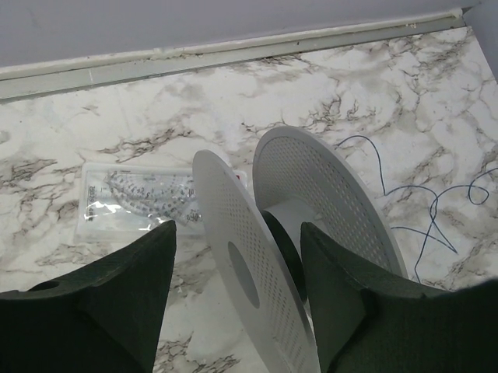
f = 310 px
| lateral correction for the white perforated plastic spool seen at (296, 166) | right |
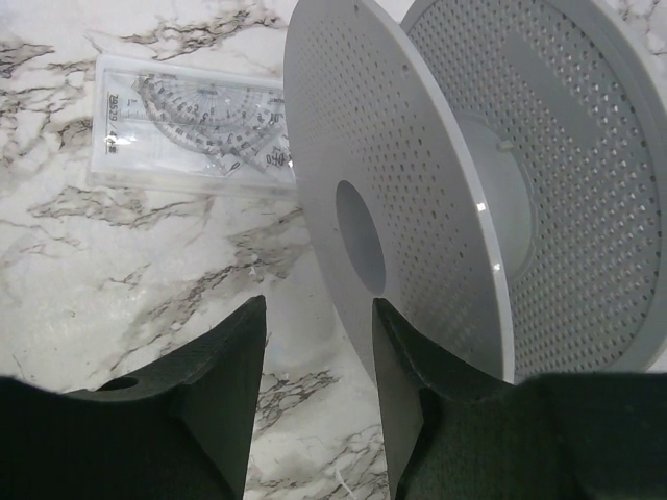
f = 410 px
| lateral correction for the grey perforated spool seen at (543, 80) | right |
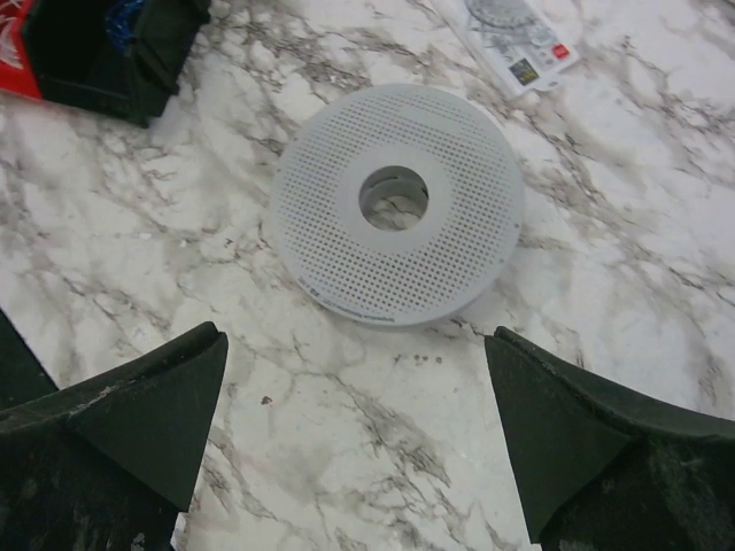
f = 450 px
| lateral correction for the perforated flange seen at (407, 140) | right |
